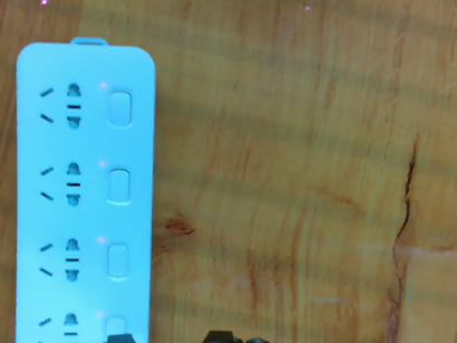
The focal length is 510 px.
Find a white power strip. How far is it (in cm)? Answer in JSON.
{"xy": [84, 84], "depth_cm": 27.7}
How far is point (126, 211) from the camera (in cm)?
28.6
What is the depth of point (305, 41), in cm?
31.1
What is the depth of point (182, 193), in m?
0.316
